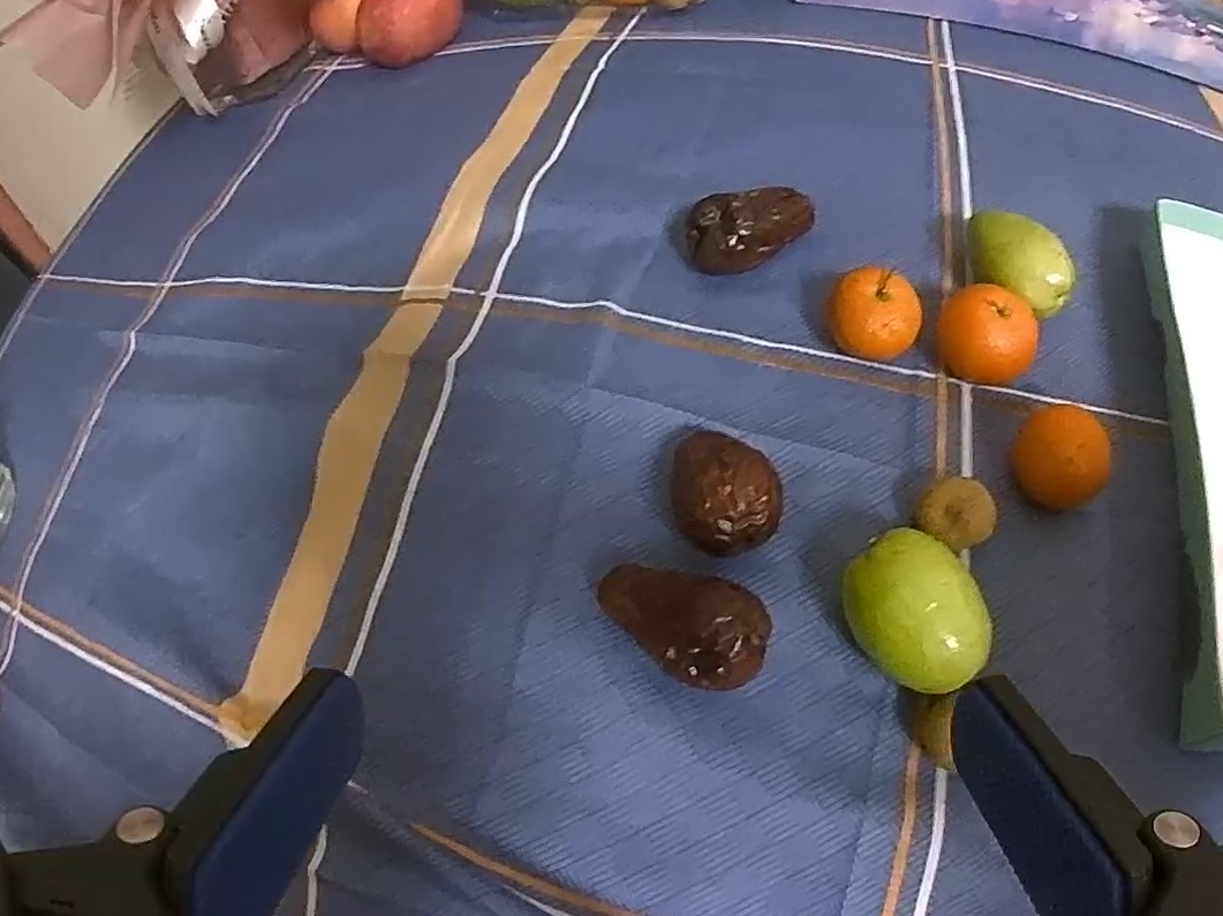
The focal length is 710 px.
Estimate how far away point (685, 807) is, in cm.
19.3
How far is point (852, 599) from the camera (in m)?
0.195
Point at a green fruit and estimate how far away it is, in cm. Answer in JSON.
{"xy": [918, 614], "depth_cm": 18.0}
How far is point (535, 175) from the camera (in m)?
0.325
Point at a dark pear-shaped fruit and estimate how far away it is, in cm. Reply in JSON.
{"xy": [707, 630], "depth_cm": 19.3}
